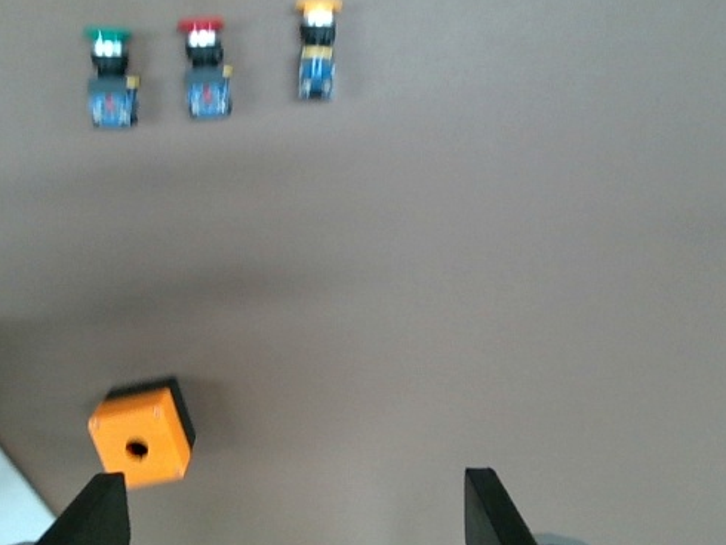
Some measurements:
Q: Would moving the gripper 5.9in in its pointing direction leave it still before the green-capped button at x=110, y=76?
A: yes
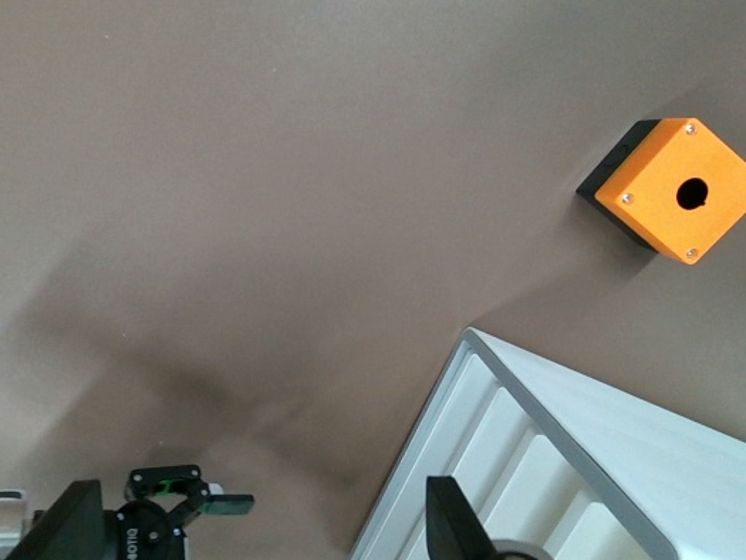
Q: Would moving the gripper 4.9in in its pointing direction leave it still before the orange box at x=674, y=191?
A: yes
